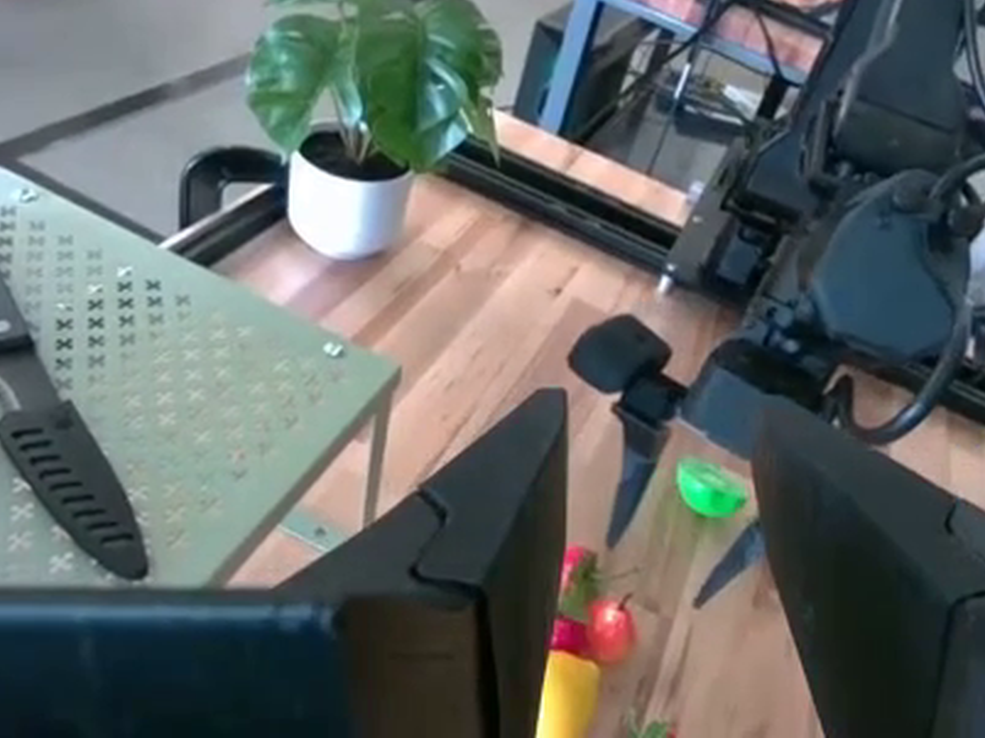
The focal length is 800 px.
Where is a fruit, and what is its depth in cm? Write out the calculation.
Location: (613, 631)
Edge pixels: (612, 601), (612, 663)
Apparent size = 663 - 601 = 62 px
Actual size ≈ 3.2 cm
Distance = focal length * actual size / apparent size = 800 * 3.2 / 62 = 41.3 cm
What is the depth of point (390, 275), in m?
0.650
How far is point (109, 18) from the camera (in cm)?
273.2
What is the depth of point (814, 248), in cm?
35.1
